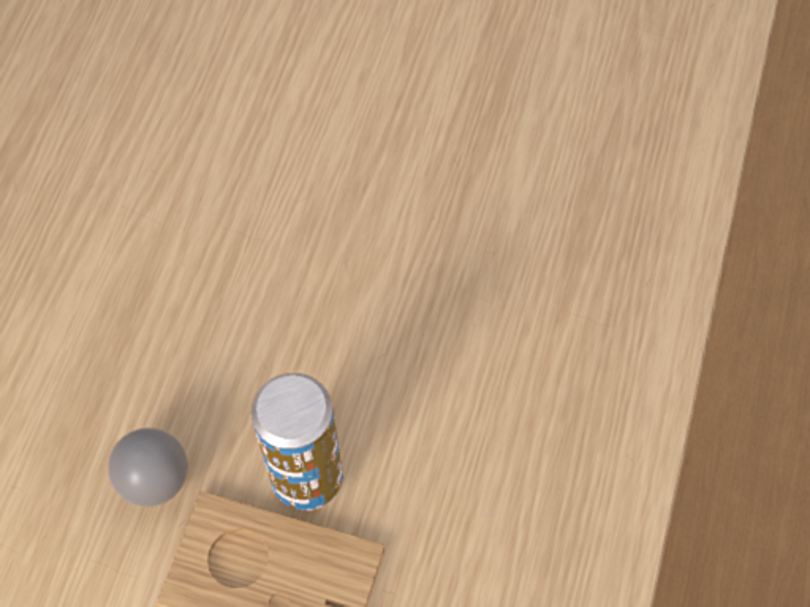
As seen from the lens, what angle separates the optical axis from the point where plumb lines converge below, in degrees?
roughly 27°

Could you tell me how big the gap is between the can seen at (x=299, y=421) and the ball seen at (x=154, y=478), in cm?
roughly 6 cm

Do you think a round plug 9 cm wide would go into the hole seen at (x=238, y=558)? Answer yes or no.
no

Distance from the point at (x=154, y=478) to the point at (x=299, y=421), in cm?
roughly 14 cm

